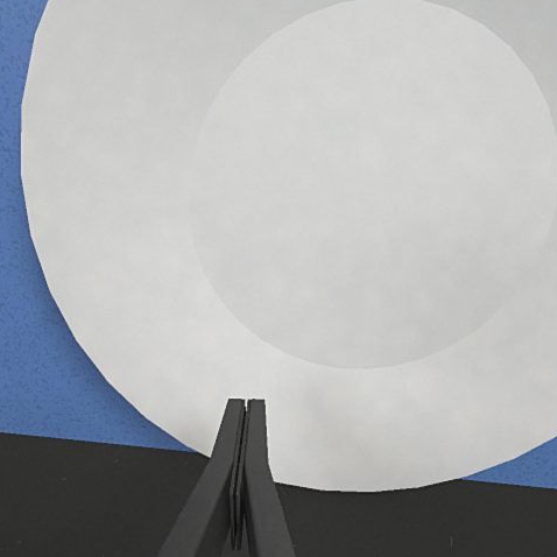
What's the range from the camera to point (23, 519)? Give it in millimetres. No need to be exact.
Answer:
249 millimeters.
i need the depth for the plate @ (331, 198)
Give it in millimetres. No need to be exact.
Answer:
179 millimeters.
How far away does point (150, 524) sit from the point where this was shot? Give it in millimetres. No need to be exact.
Answer:
250 millimeters.
Quick check: how far is the plate @ (331, 198) from point (23, 519)? Give it in millimetres. No need to be exact.
Answer:
253 millimeters.
